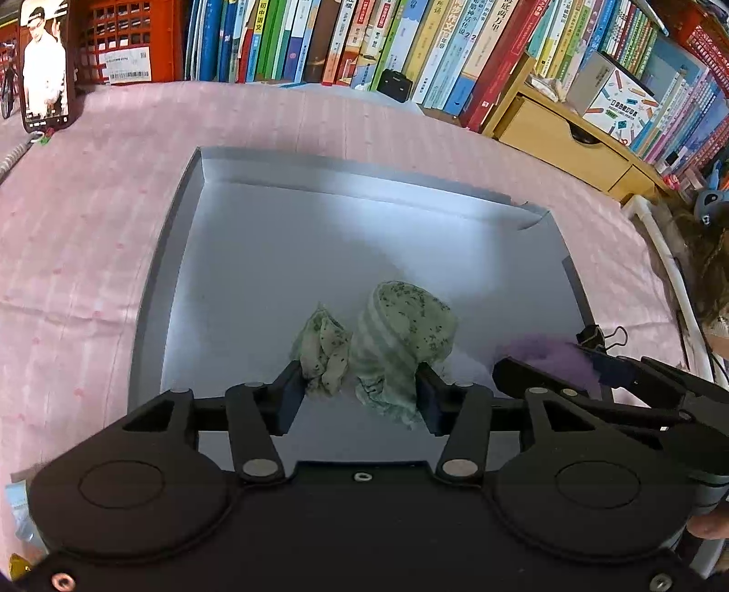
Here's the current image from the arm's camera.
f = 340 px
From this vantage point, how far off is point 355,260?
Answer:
About 9 inches.
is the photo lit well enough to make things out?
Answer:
yes, it's bright enough to see things clearly, though some of the detail looks a bit smeared.
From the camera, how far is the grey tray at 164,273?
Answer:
About 6 inches.
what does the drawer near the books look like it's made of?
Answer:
it looks like light-coloured wood.
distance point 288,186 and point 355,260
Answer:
About 3 inches.
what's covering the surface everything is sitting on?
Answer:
it looks like a pale pink cloth with some creases in it.
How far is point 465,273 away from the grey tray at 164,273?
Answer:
About 8 inches.
